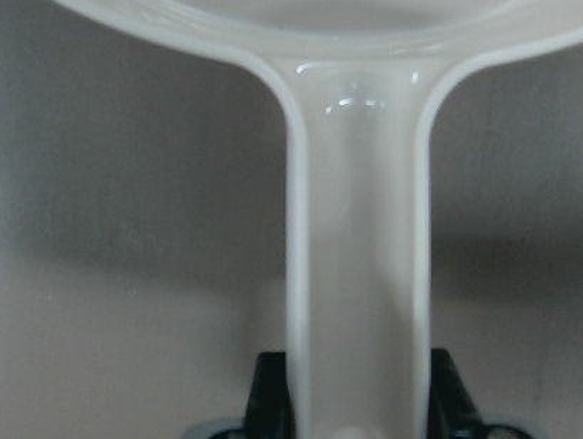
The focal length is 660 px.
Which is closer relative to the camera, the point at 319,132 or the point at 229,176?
the point at 319,132

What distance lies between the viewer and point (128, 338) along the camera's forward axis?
218mm

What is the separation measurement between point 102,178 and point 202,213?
33mm

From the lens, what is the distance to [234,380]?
22.0 centimetres

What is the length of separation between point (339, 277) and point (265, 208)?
0.060 metres

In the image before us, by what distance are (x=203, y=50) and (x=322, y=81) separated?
2.9cm

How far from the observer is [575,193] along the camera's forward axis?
0.207m

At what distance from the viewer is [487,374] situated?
0.716 feet

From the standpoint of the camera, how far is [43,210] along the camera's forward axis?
8.30 inches

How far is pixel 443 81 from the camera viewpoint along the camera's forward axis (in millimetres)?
150

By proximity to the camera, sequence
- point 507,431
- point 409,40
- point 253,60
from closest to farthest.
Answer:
point 507,431 → point 253,60 → point 409,40

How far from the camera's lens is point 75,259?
21.4 centimetres

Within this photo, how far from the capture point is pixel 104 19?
0.159 metres

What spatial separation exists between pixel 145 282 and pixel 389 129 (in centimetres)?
10.0

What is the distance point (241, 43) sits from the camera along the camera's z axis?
191 millimetres

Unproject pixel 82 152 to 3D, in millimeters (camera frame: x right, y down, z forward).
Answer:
(-65, -21, 207)

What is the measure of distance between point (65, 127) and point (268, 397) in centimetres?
11.8

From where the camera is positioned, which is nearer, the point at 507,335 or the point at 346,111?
the point at 346,111

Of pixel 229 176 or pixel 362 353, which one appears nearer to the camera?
pixel 362 353

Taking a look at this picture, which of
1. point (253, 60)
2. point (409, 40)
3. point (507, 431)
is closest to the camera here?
point (507, 431)

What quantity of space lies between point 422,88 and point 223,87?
72mm

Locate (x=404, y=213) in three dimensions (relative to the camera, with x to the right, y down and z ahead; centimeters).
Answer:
(2.6, -0.1, 15.2)

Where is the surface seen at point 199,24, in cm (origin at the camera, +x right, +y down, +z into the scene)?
(-2.8, -5.8, 20.0)
